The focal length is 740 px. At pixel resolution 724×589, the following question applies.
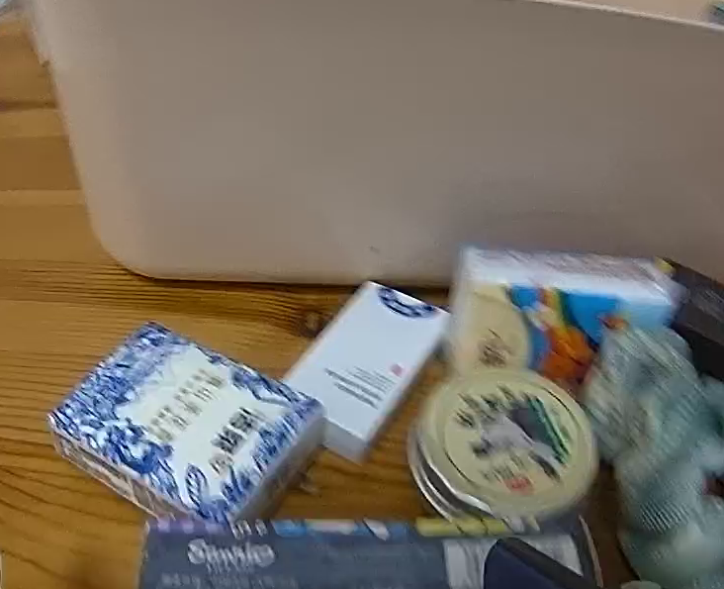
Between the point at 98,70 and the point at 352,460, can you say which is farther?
the point at 352,460

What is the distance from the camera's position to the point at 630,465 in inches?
6.96

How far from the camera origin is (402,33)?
0.184 m

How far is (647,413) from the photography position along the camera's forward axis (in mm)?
178

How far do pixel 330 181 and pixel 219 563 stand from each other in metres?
0.116

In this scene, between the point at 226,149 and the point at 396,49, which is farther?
the point at 226,149

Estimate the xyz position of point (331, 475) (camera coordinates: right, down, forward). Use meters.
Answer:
(-0.008, 0.052, 0.208)

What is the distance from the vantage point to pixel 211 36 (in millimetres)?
182

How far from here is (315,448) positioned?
207 mm

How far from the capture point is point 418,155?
0.706 ft

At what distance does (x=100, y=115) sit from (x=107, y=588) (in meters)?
0.135

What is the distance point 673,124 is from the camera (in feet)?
0.687

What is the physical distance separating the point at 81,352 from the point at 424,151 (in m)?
0.130

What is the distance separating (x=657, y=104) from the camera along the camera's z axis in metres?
0.204

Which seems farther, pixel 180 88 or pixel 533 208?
pixel 533 208

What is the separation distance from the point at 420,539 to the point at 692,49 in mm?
154

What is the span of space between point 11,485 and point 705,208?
0.799 feet

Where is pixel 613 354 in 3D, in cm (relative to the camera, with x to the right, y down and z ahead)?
(7.1, 1.5, 19.8)

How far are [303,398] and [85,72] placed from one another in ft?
0.365

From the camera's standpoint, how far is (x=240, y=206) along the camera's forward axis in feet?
0.748

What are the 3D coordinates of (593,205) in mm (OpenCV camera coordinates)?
(76, -30, 233)
